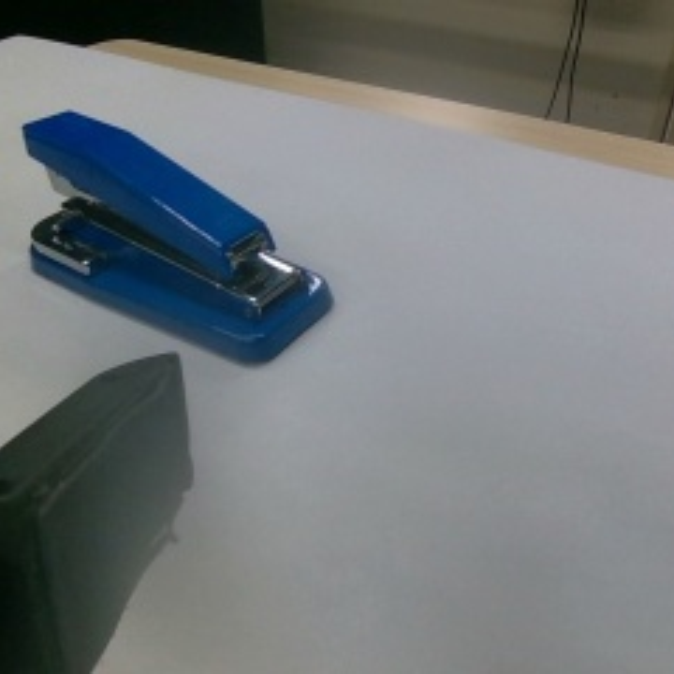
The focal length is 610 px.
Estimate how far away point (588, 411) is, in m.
0.200
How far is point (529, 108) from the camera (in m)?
1.402
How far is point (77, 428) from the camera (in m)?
0.070
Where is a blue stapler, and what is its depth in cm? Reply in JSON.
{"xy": [150, 242], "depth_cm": 23.4}
